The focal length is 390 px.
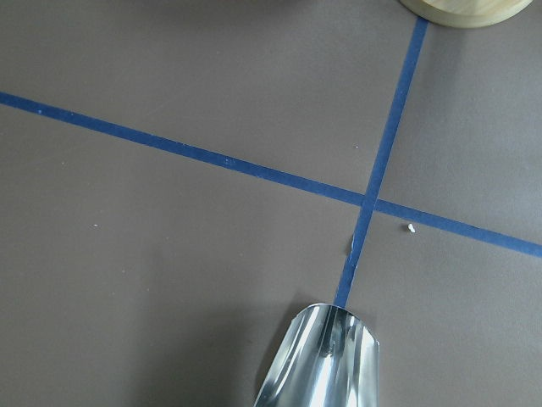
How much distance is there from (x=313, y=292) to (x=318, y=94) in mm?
166

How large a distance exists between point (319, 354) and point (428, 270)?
0.369 feet

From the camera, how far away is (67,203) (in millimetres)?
333

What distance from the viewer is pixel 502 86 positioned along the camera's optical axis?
325mm

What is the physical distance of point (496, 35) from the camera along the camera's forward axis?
1.069 ft

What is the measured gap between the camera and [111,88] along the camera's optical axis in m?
0.33

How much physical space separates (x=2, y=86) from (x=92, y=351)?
0.789 feet

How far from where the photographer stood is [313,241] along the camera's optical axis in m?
0.33

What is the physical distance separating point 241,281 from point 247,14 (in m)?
0.23

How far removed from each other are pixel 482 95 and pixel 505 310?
179 millimetres

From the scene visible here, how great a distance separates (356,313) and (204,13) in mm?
283

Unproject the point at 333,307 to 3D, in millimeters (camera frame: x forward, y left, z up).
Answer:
(323, -50, -87)

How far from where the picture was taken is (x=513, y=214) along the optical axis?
12.72 inches

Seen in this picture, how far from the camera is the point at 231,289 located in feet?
1.08

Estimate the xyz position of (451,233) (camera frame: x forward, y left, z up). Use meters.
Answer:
(0.324, -0.149, -0.026)

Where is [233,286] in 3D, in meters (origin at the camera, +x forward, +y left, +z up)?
(0.329, 0.033, -0.070)

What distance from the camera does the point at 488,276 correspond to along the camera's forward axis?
0.32 meters

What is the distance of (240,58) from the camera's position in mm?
331
